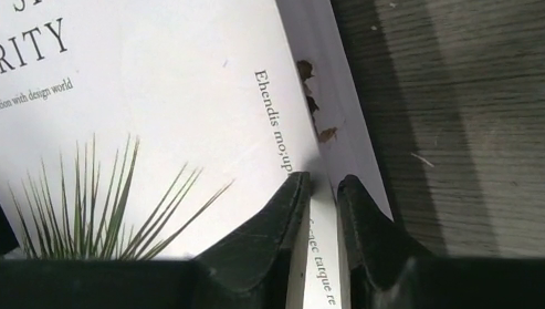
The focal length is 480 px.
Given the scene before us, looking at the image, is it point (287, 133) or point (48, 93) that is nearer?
point (287, 133)

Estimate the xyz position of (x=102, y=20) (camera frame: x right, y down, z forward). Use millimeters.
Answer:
(-61, -48, 177)

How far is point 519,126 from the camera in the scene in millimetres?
138

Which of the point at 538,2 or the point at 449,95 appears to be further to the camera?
the point at 449,95

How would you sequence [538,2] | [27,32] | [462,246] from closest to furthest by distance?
[538,2], [462,246], [27,32]

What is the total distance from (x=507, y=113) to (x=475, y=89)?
12 mm

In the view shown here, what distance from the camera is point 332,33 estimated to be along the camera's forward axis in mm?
161

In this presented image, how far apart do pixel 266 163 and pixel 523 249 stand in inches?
3.65

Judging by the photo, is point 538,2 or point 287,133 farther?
point 287,133

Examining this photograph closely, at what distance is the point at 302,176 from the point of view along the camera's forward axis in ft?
0.468

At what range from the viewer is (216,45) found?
15.7 centimetres

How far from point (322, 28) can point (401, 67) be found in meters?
0.030

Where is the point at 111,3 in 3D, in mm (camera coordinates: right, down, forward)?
(-56, -53, 172)

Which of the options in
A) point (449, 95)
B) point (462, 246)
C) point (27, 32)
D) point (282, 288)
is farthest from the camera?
point (27, 32)

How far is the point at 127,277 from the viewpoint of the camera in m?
0.035

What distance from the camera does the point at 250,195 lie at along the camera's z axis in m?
0.173

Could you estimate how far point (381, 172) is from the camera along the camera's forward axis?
0.189 metres

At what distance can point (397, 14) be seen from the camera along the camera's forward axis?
0.496ft

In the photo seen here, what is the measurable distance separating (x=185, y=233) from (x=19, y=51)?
0.102 metres

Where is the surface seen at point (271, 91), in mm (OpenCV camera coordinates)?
(0, -20, 153)

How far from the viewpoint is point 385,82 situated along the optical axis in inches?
6.59

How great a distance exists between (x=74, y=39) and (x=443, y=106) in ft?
0.457

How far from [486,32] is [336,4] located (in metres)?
0.056
